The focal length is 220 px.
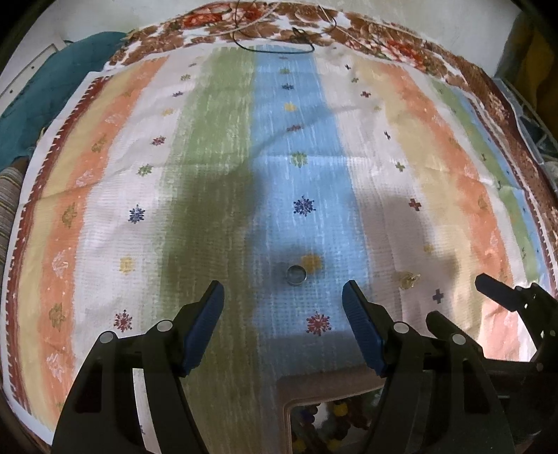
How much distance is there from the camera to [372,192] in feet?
0.76

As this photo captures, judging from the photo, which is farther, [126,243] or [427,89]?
[427,89]

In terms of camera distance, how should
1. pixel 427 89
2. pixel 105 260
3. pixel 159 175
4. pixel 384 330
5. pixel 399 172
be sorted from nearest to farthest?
pixel 384 330 < pixel 105 260 < pixel 159 175 < pixel 399 172 < pixel 427 89

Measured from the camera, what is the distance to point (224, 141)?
250 millimetres

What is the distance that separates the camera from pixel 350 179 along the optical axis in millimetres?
237

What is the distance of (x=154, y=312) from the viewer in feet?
0.54

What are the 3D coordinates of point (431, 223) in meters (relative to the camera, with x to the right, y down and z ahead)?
(0.188, -0.005, 0.219)

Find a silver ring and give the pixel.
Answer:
(296, 275)

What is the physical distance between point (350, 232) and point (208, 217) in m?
0.14

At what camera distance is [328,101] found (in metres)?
0.30

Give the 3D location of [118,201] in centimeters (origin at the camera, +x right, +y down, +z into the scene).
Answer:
(-19.1, -3.1, 20.5)

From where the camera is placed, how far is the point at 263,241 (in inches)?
7.99

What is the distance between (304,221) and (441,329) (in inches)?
6.17

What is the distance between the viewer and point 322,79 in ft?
1.07

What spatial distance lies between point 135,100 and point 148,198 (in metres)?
0.25

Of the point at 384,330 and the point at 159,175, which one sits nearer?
the point at 384,330

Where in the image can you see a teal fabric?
(26,114)

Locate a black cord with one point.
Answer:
[277,52]

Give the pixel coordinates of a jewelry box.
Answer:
(328,417)

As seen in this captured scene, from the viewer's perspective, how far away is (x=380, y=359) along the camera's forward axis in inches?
2.49

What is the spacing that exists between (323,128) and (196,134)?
0.551 ft
